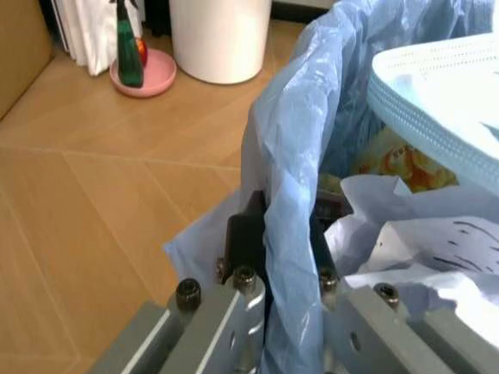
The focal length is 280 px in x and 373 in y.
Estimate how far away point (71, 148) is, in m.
0.722
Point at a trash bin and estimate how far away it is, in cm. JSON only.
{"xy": [219, 34], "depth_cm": 85.4}
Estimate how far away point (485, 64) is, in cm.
12.1
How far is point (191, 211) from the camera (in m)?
0.662
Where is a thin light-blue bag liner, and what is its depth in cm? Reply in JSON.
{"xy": [311, 120], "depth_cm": 10.1}
